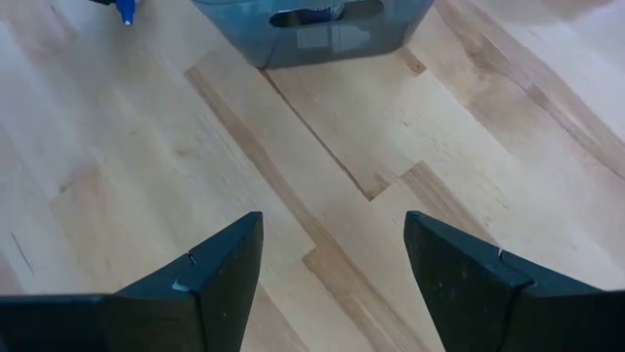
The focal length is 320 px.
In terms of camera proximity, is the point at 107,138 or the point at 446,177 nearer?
the point at 446,177

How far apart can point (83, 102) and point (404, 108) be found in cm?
23.3

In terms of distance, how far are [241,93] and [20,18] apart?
0.194 metres

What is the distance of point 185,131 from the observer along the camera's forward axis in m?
0.223

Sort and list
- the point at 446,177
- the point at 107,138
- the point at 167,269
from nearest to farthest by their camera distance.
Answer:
the point at 167,269, the point at 446,177, the point at 107,138

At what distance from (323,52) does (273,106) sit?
49 millimetres

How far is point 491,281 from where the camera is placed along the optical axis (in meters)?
0.069

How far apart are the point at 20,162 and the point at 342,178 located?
23.6cm

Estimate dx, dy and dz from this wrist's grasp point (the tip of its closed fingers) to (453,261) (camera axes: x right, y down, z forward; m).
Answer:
(0.027, 0.004, -0.026)

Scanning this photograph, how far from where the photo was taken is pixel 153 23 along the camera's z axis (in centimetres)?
23.7

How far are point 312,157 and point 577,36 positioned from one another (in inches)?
7.57

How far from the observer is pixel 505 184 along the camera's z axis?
0.651 feet

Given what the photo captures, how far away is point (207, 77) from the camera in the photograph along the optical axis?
227 millimetres

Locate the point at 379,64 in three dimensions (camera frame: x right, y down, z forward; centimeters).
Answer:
(4.6, -7.7, 21.7)

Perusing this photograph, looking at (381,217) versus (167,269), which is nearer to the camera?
(167,269)

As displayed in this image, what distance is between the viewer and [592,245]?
0.189m

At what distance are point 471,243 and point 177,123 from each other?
20.5cm

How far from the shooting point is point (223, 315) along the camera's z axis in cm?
6.9

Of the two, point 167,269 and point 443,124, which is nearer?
point 167,269

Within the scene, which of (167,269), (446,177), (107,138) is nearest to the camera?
(167,269)

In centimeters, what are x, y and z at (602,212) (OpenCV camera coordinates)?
(17.6, 2.2, 19.1)

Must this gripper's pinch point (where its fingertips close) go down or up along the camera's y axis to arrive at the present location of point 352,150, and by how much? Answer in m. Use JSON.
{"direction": "up", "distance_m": 0.036}

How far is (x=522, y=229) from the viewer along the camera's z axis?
19.3 centimetres

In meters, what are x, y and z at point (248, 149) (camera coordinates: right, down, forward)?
(-0.043, -0.019, 0.217)

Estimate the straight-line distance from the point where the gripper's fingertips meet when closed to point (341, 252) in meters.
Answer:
0.097

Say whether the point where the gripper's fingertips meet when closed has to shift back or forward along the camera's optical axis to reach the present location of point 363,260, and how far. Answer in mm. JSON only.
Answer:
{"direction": "forward", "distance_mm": 90}

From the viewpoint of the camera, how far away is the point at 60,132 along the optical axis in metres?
0.232
